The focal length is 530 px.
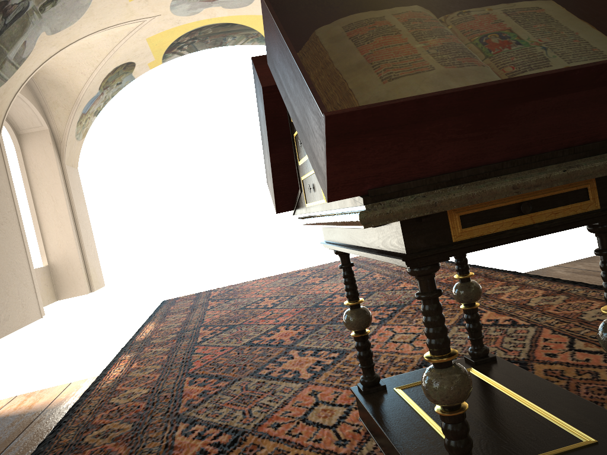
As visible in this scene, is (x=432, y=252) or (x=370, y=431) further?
(x=370, y=431)

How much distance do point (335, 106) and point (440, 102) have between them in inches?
10.0

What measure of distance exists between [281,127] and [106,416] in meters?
2.66

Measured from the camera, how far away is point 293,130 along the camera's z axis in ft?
7.65

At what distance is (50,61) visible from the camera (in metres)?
14.7

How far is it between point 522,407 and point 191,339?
4.42 meters

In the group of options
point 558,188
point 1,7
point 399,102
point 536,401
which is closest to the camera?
point 399,102

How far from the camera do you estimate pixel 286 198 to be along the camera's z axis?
9.33ft

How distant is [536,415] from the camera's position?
7.05 ft

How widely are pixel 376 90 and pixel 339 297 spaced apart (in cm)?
555

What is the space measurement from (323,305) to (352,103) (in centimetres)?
527

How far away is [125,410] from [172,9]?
13.4 m

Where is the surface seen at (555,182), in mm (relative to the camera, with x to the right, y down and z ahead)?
(693, -152, 1443)

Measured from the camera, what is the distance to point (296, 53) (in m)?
1.46

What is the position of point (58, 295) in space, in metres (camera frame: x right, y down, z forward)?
(-7.61, 1.78, 16.32)

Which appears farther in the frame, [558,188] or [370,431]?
[370,431]

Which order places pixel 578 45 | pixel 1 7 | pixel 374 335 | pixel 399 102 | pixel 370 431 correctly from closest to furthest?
1. pixel 399 102
2. pixel 578 45
3. pixel 370 431
4. pixel 374 335
5. pixel 1 7

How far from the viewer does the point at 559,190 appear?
160cm

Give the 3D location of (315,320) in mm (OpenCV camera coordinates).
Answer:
(130, 884, 5609)

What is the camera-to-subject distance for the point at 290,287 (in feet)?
28.0

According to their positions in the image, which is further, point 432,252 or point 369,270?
point 369,270

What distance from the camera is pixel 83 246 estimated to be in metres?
16.8

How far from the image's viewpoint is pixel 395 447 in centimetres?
213
